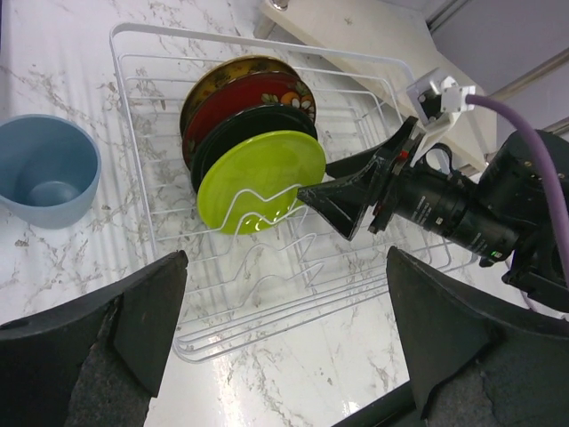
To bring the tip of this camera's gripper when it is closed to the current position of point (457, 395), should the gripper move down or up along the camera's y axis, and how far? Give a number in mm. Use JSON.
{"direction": "down", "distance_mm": 27}

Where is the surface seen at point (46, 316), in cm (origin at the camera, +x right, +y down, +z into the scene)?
(-5.7, 2.4, 8.1)

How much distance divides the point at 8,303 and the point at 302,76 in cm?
48.3

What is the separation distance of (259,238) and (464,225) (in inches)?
9.39

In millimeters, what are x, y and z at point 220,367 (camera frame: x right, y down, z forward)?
(-74, 165, 375)

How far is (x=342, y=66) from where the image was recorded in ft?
1.754

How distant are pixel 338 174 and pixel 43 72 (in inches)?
13.75

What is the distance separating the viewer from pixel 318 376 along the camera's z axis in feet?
1.396

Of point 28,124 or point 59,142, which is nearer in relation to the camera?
point 28,124

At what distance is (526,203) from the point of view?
26.1 centimetres

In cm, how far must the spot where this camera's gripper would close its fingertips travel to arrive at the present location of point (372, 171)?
17.9

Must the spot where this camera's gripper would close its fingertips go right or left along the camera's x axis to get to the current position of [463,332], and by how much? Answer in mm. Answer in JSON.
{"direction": "right", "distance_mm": 43}

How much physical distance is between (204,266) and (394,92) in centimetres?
40.4

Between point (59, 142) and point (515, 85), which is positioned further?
point (515, 85)

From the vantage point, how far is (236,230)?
405mm

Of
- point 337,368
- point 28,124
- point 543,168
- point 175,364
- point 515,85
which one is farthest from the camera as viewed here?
point 515,85

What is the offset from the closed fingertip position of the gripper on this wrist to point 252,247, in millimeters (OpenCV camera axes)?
(-43, 22, 282)

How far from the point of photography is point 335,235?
0.502 m

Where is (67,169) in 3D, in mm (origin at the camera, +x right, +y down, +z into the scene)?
(-213, -44, 331)

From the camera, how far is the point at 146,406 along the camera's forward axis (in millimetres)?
108

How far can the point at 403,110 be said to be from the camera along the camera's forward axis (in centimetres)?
57.2

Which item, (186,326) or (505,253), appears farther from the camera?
(186,326)

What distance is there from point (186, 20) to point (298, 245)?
0.355 meters

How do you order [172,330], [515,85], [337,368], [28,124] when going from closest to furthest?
[172,330]
[28,124]
[337,368]
[515,85]

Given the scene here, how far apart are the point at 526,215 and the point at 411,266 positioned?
20.8cm

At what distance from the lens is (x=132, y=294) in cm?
9.9

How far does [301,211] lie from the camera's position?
485 mm
